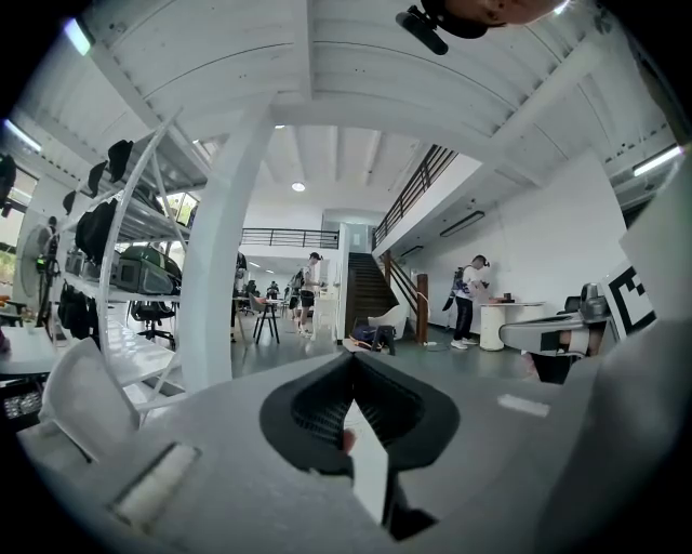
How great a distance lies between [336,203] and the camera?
23.085 feet

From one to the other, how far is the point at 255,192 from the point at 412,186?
6.746 m

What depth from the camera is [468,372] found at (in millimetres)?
1352

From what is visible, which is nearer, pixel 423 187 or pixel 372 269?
pixel 423 187

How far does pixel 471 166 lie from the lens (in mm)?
1519

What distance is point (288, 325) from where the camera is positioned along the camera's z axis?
379.5 centimetres

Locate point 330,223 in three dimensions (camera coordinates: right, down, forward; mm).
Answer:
(-870, -2250, 7455)

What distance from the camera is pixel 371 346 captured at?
3.393ft

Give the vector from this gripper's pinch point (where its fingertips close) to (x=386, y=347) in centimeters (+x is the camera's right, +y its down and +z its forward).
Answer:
(27.5, 52.3, 102.9)

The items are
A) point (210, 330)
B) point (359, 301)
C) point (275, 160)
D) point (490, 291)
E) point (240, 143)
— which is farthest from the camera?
point (275, 160)

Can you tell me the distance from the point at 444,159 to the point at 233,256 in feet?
10.831

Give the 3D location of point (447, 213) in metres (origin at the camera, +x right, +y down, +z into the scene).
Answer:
(2.007, -1.176, 2.936)

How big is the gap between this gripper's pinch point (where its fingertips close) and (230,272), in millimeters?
1083

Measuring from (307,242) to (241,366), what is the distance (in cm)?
569.1

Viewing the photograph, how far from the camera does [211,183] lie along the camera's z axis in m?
0.768

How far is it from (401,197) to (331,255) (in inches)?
133.38

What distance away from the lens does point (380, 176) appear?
6479 mm

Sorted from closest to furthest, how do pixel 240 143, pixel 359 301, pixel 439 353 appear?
pixel 240 143 → pixel 439 353 → pixel 359 301

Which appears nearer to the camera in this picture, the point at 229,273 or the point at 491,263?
the point at 229,273

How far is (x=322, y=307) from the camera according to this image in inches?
112.25

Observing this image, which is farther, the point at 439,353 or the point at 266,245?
the point at 266,245

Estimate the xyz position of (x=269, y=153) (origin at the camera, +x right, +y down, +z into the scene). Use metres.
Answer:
(-2.907, -4.350, 4.871)

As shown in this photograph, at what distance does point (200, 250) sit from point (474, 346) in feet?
11.572

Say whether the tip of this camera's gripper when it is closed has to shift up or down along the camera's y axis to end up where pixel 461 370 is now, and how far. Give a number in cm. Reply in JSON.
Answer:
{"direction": "down", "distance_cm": 105.7}

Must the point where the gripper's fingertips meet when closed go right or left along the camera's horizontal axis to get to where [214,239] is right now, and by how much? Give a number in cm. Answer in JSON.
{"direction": "left", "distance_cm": 73.0}

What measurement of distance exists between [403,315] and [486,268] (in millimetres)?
2645

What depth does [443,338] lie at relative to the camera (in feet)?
9.560
